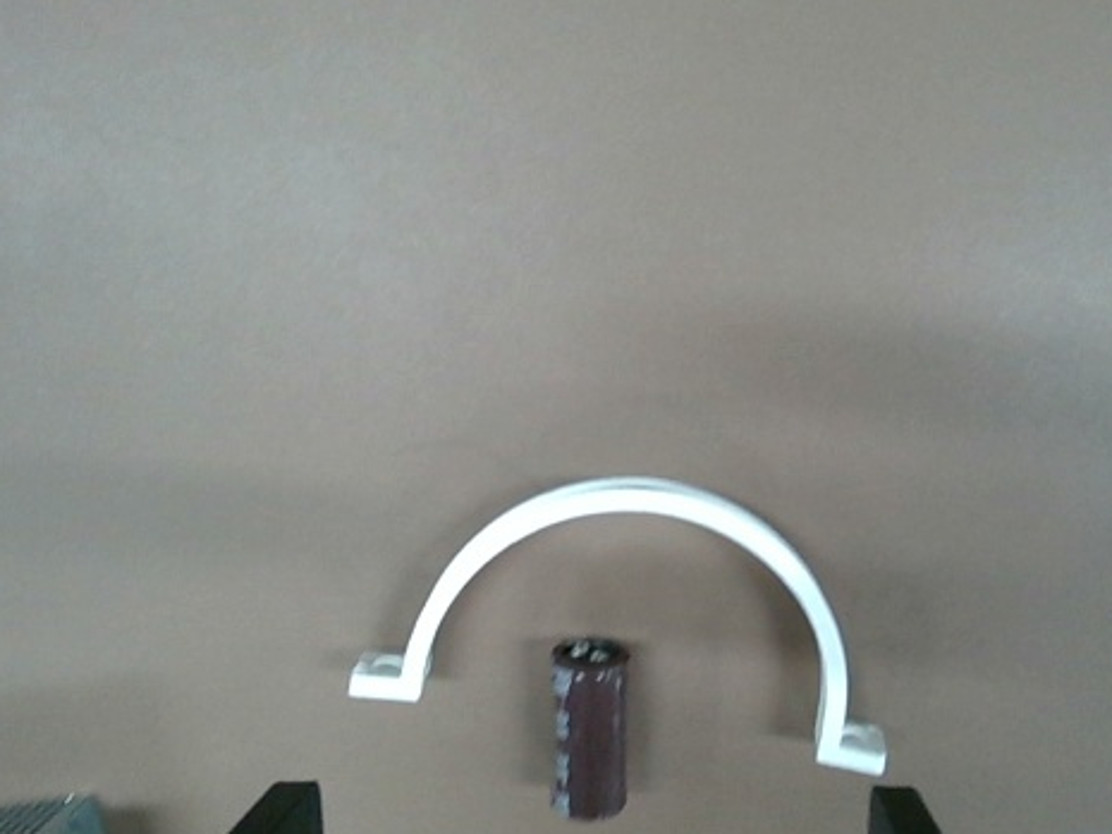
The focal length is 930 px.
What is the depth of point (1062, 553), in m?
0.351
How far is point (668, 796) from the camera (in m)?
0.369
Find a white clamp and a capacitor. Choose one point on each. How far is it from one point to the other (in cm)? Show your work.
White clamp: at (611, 500), depth: about 31.8 cm
Capacitor: at (591, 727), depth: about 33.4 cm
Gap across the image: about 8.3 cm
Depth gap = 33.4 - 31.8 = 1.6 cm
Straight-line distance = sqrt(gap across the image^2 + depth gap^2) = sqrt(8.3^2 + 1.6^2) = 8.5 cm
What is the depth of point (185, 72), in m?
0.306
